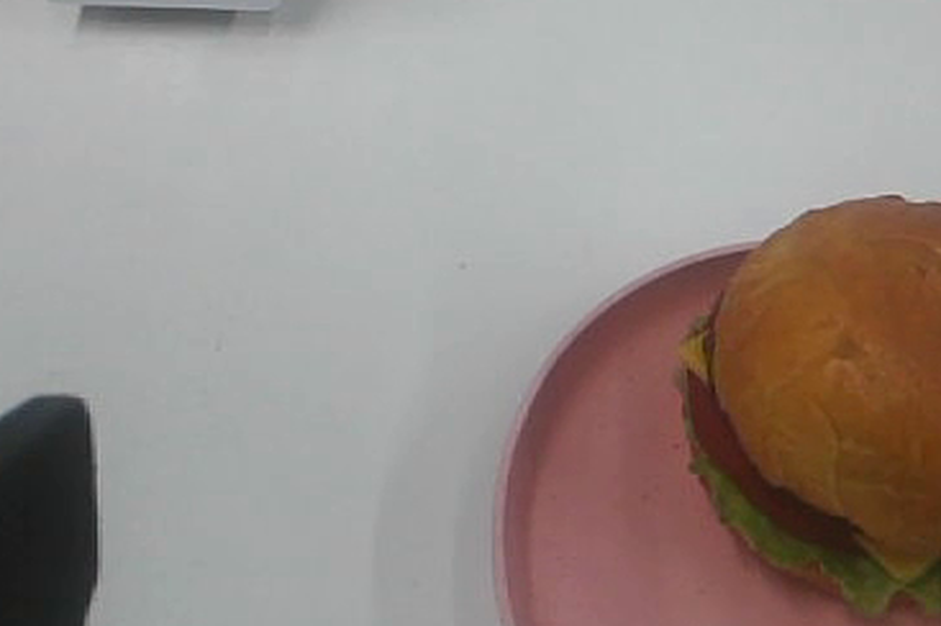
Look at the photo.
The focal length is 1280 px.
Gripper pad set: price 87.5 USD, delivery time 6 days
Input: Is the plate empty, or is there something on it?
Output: Something is on it
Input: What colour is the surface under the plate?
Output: The surface is white or very pale grey.
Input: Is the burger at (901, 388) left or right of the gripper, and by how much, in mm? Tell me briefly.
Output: 85 millimeters right, more or less.
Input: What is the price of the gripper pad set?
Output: 87.5 USD
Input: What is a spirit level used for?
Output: It is used to check whether a surface is perfectly horizontal or vertical.
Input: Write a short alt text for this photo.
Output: A burger with lettuce and cheese sits on a pink plate on a white surface.
